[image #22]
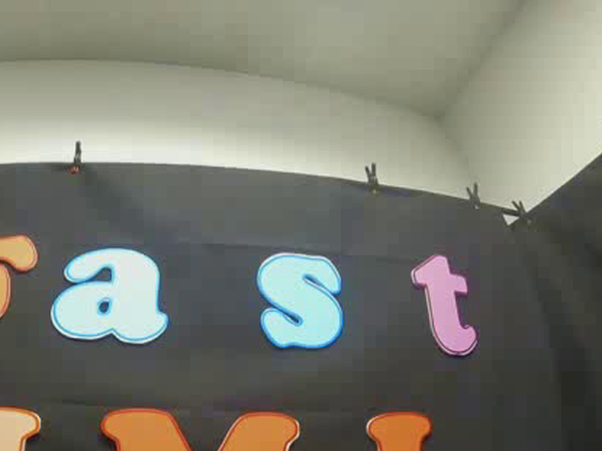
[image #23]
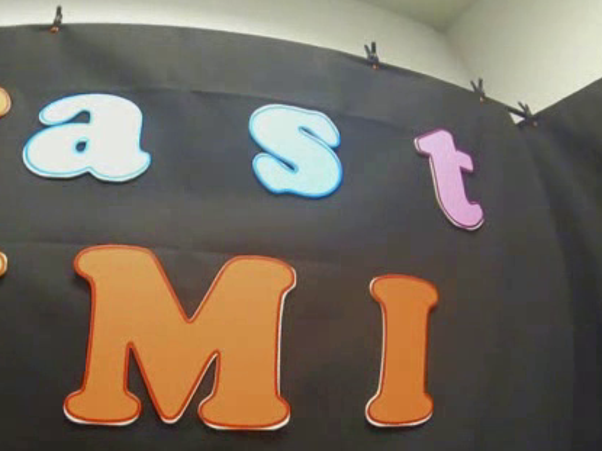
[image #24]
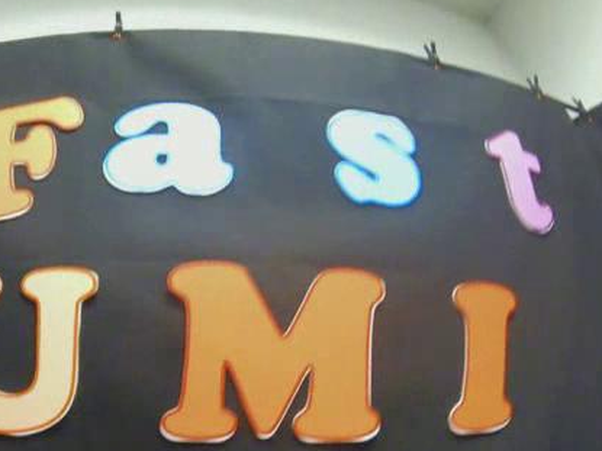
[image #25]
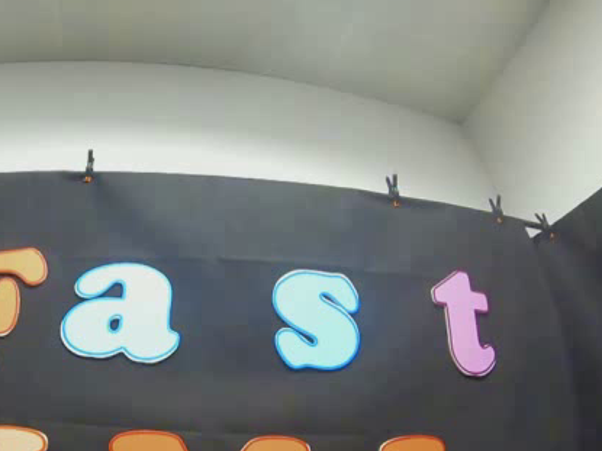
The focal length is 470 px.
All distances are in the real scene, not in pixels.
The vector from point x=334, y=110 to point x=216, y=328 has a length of 1.66 metres.
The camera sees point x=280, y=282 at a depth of 0.98 metres.
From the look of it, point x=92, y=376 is 0.73 metres from the camera.
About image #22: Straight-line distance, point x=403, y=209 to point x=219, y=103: 1.45 metres.
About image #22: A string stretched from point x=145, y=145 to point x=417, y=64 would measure 1.60 metres.
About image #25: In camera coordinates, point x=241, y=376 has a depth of 0.82 metres.
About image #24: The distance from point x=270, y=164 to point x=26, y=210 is 0.47 metres.
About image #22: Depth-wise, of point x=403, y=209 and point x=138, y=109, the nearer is point x=403, y=209.
